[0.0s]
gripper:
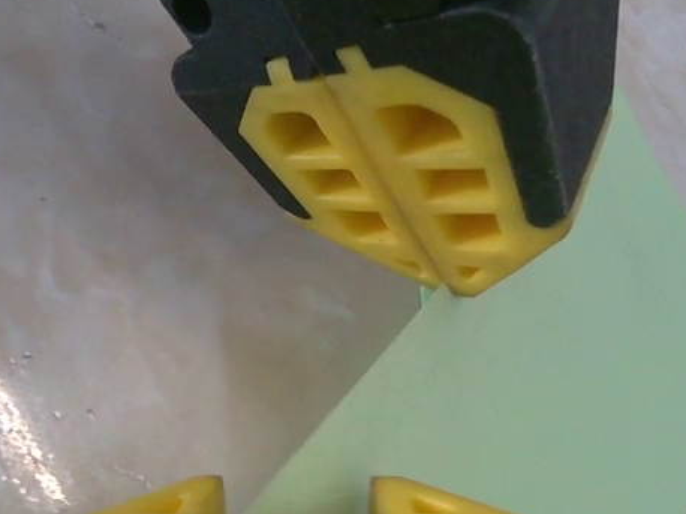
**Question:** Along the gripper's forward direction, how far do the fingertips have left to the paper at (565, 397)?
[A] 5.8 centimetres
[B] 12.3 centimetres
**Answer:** [A] 5.8 centimetres

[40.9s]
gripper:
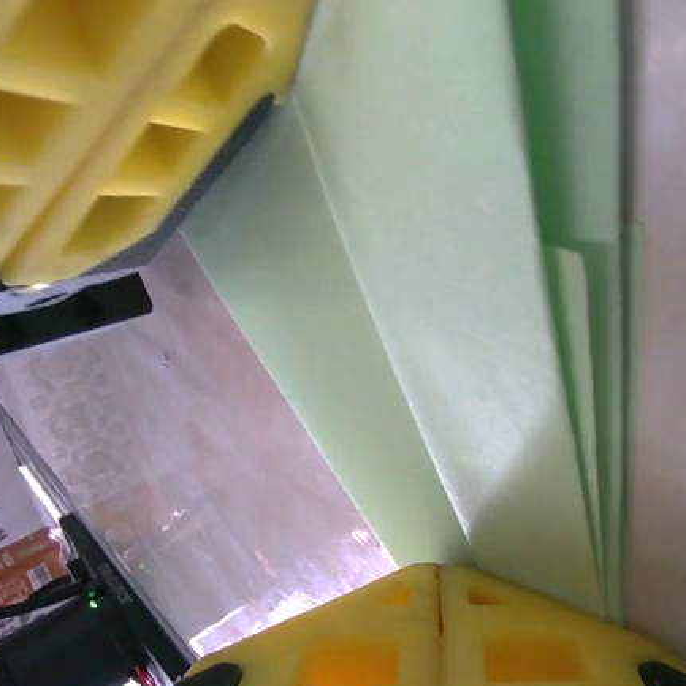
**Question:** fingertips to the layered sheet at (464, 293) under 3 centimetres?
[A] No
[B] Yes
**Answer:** [A] No

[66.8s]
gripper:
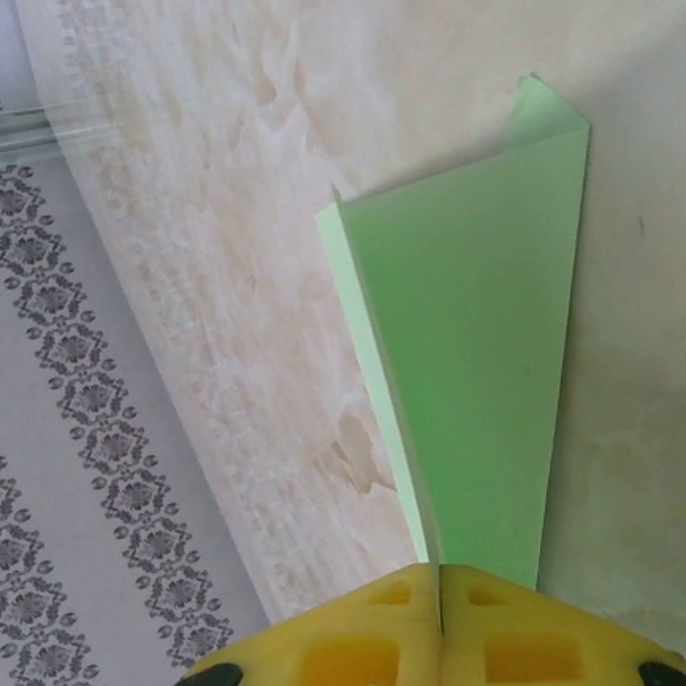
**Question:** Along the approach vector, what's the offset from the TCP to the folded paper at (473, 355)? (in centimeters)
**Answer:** 2.2 centimetres

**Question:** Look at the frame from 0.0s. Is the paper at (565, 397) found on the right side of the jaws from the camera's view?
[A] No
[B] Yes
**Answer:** [B] Yes

